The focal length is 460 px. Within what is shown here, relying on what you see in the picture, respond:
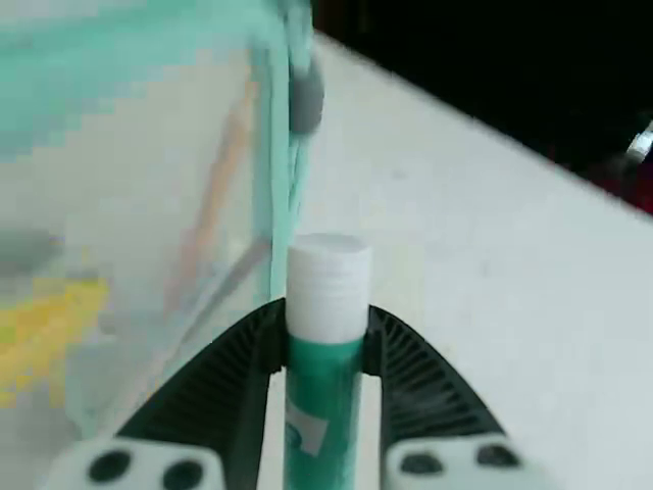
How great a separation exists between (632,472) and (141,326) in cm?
35.5

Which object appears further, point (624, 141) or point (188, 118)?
point (624, 141)

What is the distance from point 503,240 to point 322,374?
0.323 m

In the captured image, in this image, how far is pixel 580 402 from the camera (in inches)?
13.44

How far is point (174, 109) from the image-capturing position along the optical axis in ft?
1.341

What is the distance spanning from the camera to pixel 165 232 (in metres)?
0.348

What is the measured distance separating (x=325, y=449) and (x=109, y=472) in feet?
0.212

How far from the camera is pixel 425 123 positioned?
0.457 meters

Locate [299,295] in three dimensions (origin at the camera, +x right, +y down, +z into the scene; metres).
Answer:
(-0.010, 0.013, 0.118)

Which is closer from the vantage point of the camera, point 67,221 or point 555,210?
point 67,221

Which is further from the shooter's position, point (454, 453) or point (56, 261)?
point (56, 261)

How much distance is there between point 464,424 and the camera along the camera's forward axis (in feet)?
0.281

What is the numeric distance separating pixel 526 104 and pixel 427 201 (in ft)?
1.104

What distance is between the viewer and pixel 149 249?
33.8 centimetres

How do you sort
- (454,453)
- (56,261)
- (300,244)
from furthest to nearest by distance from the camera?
(56,261)
(300,244)
(454,453)

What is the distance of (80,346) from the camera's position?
0.968ft

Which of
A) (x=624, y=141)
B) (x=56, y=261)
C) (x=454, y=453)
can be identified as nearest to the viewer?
(x=454, y=453)

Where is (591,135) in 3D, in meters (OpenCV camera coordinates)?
(0.348, -0.151, 0.632)

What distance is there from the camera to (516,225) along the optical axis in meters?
0.413

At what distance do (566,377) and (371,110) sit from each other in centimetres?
28.8

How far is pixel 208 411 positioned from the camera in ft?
0.293

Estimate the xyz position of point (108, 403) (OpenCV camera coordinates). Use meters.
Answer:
(-0.139, 0.097, 0.282)

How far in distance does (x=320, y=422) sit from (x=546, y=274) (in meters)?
0.328
